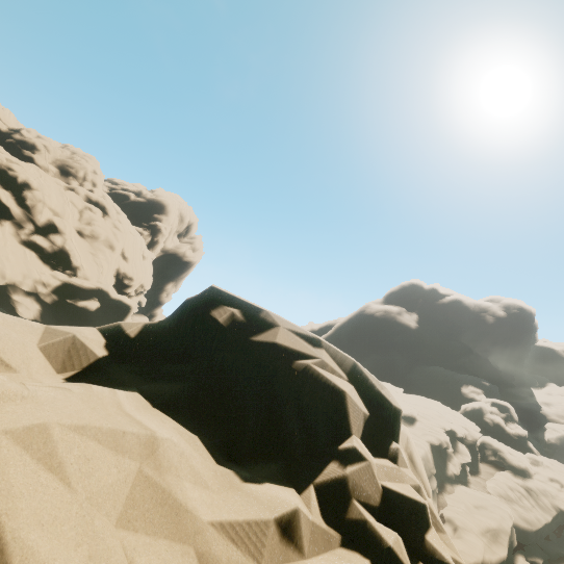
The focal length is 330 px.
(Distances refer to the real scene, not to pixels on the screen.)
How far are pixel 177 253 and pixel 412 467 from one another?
7678 centimetres

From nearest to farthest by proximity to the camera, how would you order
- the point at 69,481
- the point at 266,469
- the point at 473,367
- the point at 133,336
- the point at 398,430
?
the point at 69,481 → the point at 266,469 → the point at 133,336 → the point at 398,430 → the point at 473,367

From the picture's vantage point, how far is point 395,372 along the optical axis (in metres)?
62.3

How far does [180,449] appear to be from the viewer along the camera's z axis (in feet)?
8.97

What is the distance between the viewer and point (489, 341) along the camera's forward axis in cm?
6826

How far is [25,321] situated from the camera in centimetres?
358

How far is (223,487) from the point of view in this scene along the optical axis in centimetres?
277

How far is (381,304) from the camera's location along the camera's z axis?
78536 millimetres

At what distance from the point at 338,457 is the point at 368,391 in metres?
1.32

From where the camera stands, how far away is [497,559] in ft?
75.5

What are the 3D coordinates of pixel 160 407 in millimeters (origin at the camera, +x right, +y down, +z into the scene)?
(-1227, 1290, 3370)

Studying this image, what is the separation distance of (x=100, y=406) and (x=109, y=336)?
1.78 m

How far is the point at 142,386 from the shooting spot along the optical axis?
354 centimetres

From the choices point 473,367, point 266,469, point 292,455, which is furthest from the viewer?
point 473,367

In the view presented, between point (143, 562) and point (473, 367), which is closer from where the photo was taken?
point (143, 562)

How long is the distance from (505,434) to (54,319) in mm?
55873

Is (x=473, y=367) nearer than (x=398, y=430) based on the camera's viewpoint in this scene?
No

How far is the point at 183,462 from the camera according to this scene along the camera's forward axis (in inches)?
105

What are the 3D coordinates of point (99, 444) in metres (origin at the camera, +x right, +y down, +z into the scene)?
(-1.21, 1.10, 2.21)

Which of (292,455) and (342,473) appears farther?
(292,455)

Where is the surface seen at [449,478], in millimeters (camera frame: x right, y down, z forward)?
(16187, 19044, 30472)

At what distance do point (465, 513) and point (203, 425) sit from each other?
1292 inches

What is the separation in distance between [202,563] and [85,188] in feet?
190
